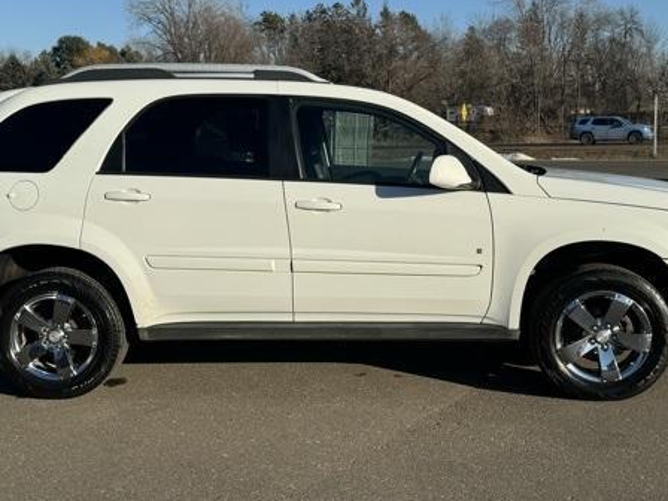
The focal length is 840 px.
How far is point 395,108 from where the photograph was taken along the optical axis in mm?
4768

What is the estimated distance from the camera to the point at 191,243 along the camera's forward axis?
4.68 metres

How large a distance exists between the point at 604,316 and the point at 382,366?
4.79ft

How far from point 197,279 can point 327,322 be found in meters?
0.77

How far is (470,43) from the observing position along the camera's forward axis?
2403 inches

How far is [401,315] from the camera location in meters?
4.74

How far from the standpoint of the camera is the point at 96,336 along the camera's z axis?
480 centimetres

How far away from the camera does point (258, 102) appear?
15.7 ft

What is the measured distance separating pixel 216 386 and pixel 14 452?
1.27 metres

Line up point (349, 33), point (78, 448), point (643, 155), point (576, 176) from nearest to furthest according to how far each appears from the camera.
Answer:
1. point (78, 448)
2. point (576, 176)
3. point (643, 155)
4. point (349, 33)

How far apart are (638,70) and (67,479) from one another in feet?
245

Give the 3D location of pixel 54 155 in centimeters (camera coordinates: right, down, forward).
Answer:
(-158, -54, 477)

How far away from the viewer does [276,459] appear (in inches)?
158

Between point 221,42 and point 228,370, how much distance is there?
42.5 meters

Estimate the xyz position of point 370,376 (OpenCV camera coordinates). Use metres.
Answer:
(0.23, 0.78, 5.22)

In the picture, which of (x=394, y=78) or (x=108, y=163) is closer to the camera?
(x=108, y=163)

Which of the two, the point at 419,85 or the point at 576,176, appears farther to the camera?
the point at 419,85

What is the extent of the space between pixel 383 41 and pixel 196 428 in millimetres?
42834

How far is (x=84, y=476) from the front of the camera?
3.87 m

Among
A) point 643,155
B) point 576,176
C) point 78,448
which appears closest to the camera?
point 78,448

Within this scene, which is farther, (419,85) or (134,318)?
(419,85)

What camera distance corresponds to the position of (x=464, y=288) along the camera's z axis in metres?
4.68

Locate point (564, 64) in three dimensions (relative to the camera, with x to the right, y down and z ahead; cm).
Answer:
(1842, -1485, 6668)
